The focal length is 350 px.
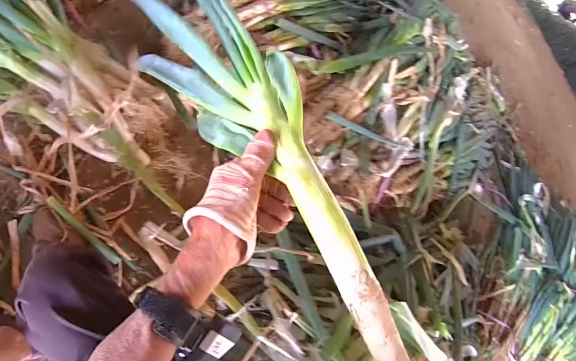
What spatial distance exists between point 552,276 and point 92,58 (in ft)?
6.086

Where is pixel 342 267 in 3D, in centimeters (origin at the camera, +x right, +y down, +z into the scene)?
(4.7, 7.2, 28.7)

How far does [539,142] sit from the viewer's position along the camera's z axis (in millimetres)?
2176

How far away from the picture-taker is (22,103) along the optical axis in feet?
1.923

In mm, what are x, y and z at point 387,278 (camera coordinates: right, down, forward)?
(261, 239, 840)

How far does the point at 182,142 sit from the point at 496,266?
1.371 m

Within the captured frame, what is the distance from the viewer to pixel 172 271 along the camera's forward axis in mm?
268

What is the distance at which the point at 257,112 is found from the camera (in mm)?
356

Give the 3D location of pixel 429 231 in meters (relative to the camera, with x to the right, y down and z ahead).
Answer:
(0.476, 0.150, 1.088)

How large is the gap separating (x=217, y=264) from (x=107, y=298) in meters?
0.110

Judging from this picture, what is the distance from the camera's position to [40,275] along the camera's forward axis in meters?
0.231

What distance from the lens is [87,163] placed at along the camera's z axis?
2.222 ft

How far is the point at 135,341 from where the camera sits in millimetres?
233

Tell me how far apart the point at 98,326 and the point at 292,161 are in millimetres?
236

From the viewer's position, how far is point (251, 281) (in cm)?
74.7

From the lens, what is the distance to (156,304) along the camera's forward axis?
25.1cm
